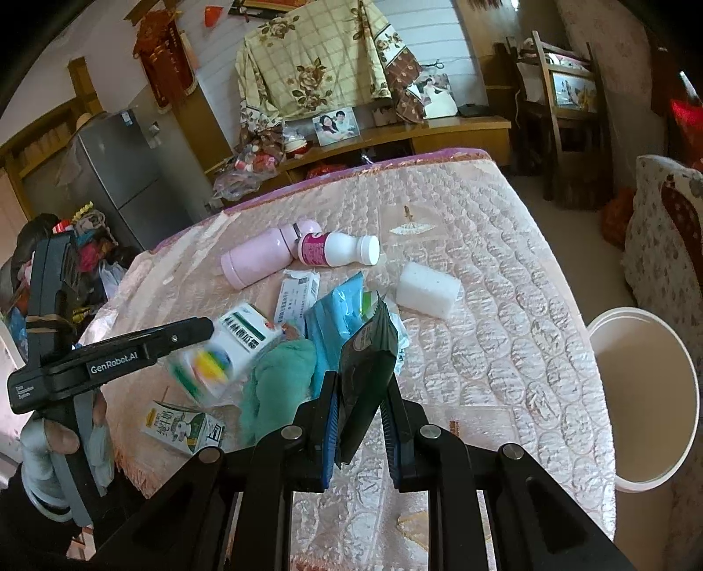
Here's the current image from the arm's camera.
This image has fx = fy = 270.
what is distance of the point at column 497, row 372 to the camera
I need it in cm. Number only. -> 20.5
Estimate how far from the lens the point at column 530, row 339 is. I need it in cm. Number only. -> 21.5
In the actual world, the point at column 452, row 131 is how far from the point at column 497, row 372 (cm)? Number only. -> 134.8
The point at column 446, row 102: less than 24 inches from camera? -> No
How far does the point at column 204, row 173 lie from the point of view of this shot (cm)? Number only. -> 174.3
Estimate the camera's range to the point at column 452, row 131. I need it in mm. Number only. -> 1076
